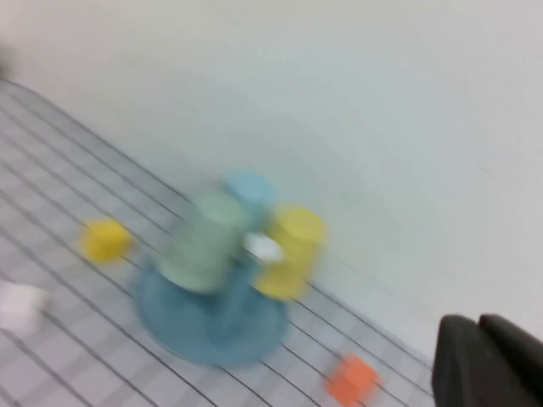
does point x=14, y=149 sit closer to the lens than point x=528, y=47 does
Return JSON. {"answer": false}
Estimate depth: point x=126, y=90. Answer in cm. Return JSON. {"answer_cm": 62.4}
Estimate the distance from the camera to point x=175, y=119. Answer in cm. Return JSON. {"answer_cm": 60.7}
Guess how far point x=243, y=332 is from the lens. Answer in cm. Return JSON. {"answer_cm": 49.6}
